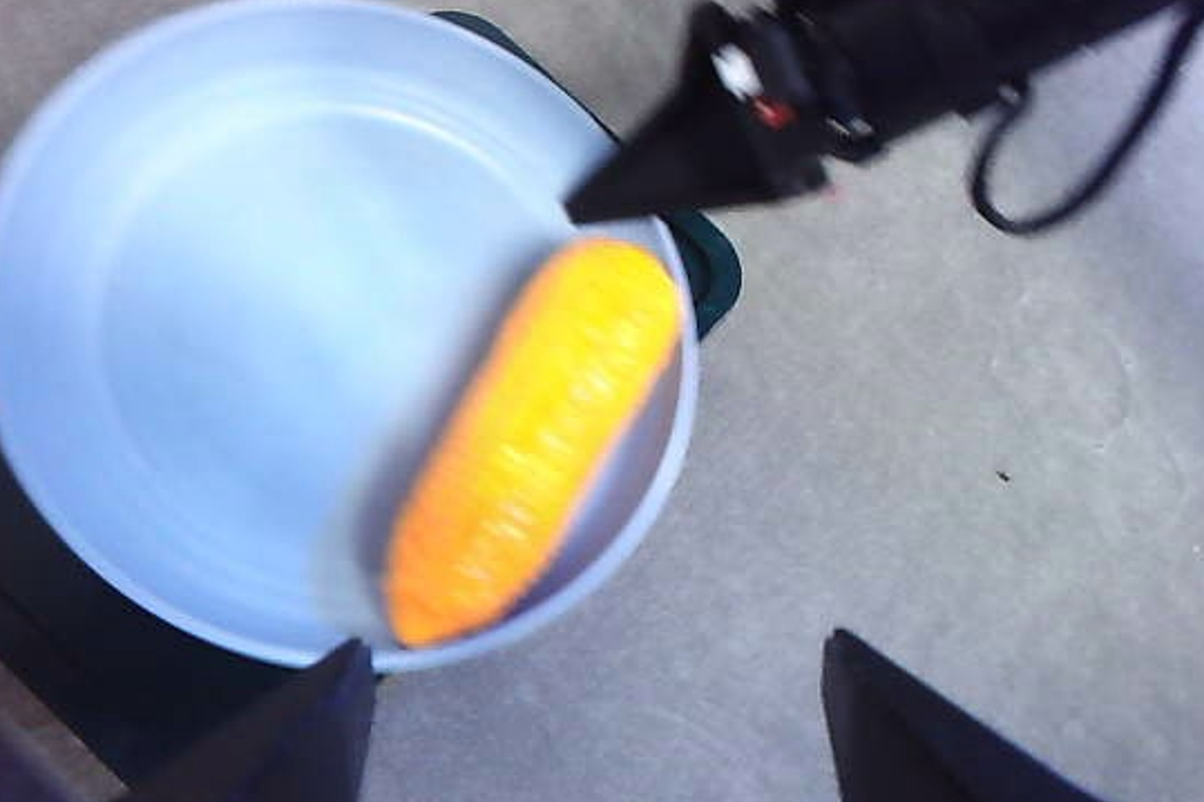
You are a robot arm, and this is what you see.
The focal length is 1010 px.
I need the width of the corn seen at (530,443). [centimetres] Best guess: 4.6 cm.
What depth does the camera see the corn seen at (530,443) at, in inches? 10.8 in.
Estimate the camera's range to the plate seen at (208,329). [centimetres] Roughly 29.6 cm.
